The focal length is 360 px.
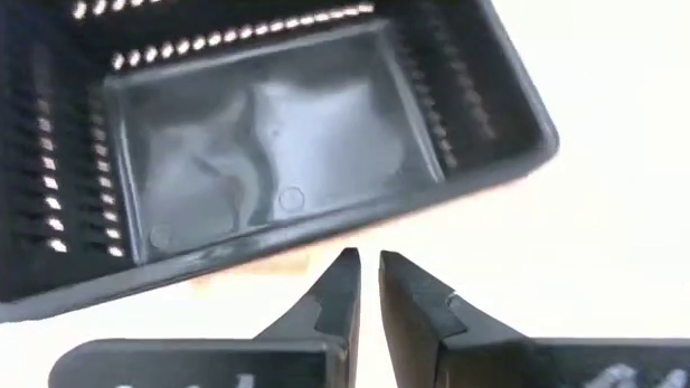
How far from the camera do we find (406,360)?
79 millimetres

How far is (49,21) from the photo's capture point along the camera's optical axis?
16.4 cm

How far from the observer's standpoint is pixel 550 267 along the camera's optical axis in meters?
0.16

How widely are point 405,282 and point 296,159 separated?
0.10 meters

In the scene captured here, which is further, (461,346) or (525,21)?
(525,21)

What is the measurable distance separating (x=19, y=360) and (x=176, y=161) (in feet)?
0.32

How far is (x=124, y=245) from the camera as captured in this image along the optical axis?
14.9 cm

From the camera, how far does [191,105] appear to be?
0.559 ft

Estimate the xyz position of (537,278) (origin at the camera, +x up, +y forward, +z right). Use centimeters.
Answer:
(-3.7, 16.0, 8.5)

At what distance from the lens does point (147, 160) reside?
161mm

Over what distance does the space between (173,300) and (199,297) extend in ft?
0.03

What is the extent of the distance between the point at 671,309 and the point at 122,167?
0.25m

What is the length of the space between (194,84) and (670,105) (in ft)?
0.79

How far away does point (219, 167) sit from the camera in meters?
0.16

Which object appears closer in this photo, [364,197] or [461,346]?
[461,346]

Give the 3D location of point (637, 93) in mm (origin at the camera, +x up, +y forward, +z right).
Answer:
(52, 189, 151)

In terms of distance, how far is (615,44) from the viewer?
0.20 metres

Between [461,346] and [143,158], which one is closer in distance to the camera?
[461,346]

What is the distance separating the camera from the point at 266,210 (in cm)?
15.8

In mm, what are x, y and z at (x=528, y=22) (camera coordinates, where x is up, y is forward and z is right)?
(92, 196, 98)

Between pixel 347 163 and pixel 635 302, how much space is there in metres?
0.14
